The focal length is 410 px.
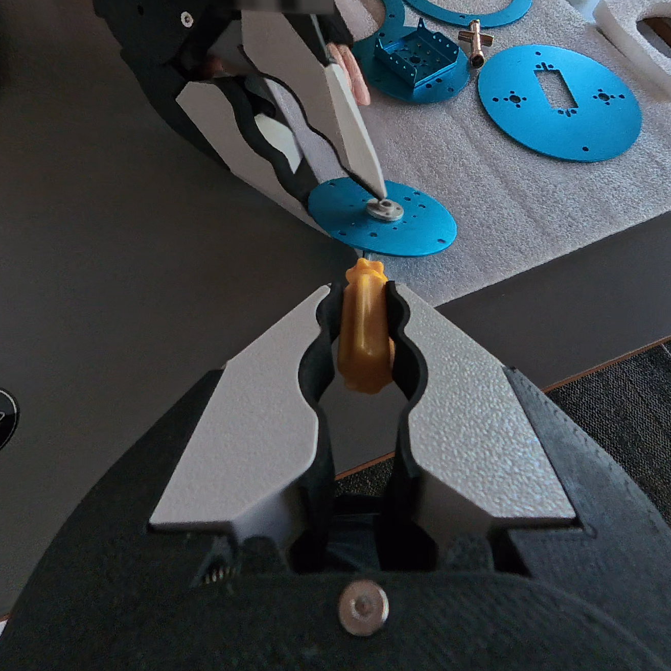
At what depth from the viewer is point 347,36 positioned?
0.677ft

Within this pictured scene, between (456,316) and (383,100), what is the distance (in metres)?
0.16

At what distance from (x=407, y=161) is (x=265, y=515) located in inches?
9.44

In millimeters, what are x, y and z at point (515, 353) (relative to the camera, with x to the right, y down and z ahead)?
(95, 9, 207)

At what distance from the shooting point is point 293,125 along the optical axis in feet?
0.86

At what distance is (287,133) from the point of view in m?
0.25

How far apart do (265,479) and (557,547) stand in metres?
0.05

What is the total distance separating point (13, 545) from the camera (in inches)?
6.89

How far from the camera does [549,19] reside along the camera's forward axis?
0.32 m

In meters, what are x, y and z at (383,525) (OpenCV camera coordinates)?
(0.026, 0.095, 0.209)

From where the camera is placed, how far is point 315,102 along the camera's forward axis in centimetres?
18.6

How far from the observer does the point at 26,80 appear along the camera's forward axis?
275 mm

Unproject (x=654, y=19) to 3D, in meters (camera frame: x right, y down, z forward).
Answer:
(0.280, -0.277, 0.326)

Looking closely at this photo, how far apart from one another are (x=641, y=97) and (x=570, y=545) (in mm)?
362

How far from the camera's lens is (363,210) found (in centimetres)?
21.5

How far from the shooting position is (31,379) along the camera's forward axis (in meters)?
0.20
